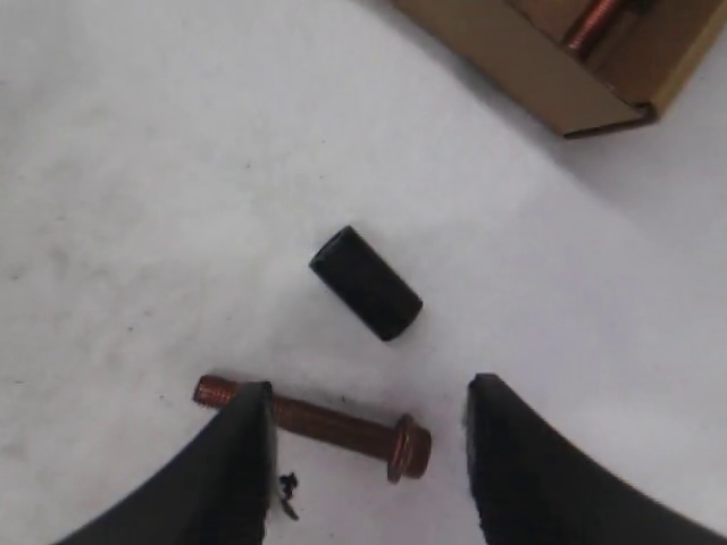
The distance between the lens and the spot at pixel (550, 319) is 16.6 cm.
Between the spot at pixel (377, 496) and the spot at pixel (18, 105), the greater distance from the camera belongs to the spot at pixel (377, 496).
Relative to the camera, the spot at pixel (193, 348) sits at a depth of 15.1 cm.
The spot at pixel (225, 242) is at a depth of 14.8 cm.
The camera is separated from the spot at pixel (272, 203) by 14.8 cm.
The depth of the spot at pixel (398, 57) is 14.7 cm.
